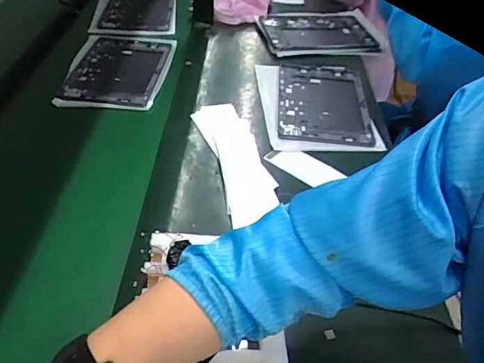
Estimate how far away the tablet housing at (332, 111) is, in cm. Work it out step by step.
Endpoints: (277, 114), (369, 114)
Physical span ≈ 17.7 cm
Apparent span = 369 - 277 = 92 px
Focal length ≈ 430 px
Depth = focal length * physical span / apparent span = 430 * 17.7 / 92 = 82.7 cm
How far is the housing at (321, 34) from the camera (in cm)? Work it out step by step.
Endpoints: (263, 36), (377, 32)
Physical span ≈ 27.6 cm
Apparent span = sqrt((377 - 263)^2 + (36 - 32)^2) = 114 px
Depth = focal length * physical span / apparent span = 430 * 27.6 / 114 = 104.1 cm
